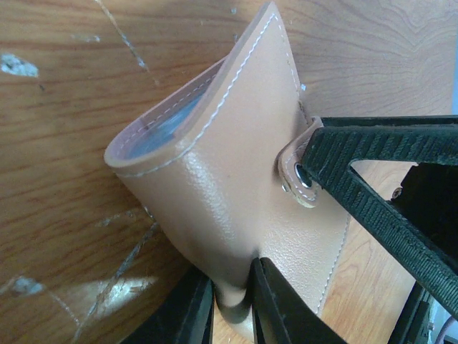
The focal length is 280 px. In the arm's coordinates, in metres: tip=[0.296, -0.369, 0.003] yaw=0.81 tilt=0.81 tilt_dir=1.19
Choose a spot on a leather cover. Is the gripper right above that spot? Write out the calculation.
Leather cover: at (207, 177)
Going straight down, the gripper lands at: (230, 275)
Error right in the image: about -0.017 m
Error up in the image: about 0.037 m
Image right, in the arm's axes = (cos(yaw), sin(yaw)) = (cos(0.81), sin(0.81)) = (0.689, 0.724)
Image up, in the arm's axes = (-sin(yaw), cos(yaw)) = (-0.724, 0.689)
Move = error right * image right + error up * image up = -0.017 * (0.689, 0.724) + 0.037 * (-0.724, 0.689) = (-0.039, 0.013) m
New position = tip + move = (0.296, -0.369) + (-0.039, 0.013) = (0.257, -0.356) m
Distance to move = sqrt((-0.039)^2 + 0.013^2) = 0.041 m
Lined up (within 0.02 m)? 0.041 >= 0.02, so no
